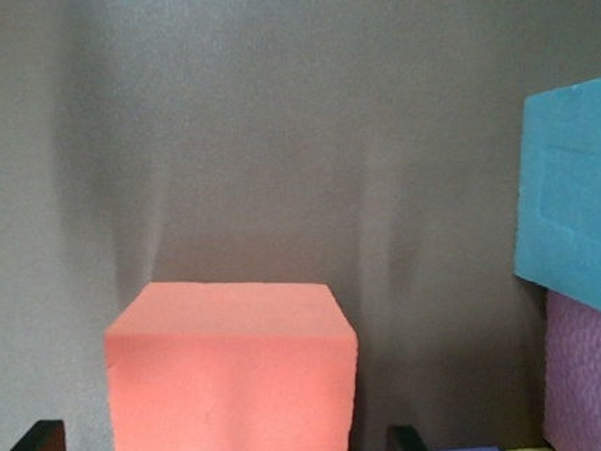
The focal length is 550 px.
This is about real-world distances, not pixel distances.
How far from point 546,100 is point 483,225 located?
0.04 meters

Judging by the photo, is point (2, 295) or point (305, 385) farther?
point (2, 295)

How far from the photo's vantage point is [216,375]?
128mm

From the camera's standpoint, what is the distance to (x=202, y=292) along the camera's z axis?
0.561ft

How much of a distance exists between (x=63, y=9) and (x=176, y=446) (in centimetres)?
14.0

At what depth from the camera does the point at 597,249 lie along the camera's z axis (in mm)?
150

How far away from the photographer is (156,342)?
12.6 centimetres

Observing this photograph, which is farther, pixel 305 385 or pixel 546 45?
pixel 546 45

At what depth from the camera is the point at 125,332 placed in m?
0.13

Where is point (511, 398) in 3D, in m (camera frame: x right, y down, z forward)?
(0.077, 0.063, 0.201)

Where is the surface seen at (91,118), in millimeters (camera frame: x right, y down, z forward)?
(-69, -35, 178)

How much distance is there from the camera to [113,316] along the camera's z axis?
18.6 cm

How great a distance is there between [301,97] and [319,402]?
0.10 m

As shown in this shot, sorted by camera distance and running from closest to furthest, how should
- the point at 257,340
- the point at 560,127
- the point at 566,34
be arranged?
the point at 257,340, the point at 560,127, the point at 566,34

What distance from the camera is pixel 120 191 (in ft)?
0.59

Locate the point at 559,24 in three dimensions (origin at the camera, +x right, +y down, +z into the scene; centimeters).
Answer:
(8.5, -6.6, 18.8)

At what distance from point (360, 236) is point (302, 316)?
0.174ft

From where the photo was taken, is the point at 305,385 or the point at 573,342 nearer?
the point at 305,385

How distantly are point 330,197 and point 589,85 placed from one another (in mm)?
81

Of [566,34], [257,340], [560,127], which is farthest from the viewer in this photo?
[566,34]

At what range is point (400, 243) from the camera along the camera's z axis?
0.19 metres

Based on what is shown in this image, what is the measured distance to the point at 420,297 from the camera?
0.637 ft

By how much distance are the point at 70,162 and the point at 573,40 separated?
0.565 feet
